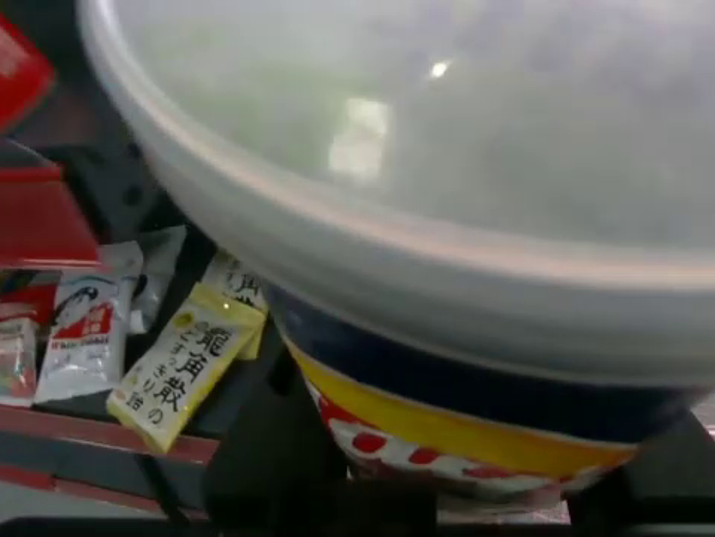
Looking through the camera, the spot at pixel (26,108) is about 19 centimeters away.
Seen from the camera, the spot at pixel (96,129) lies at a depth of 17 centimeters.
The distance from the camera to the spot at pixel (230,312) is 65 centimeters.
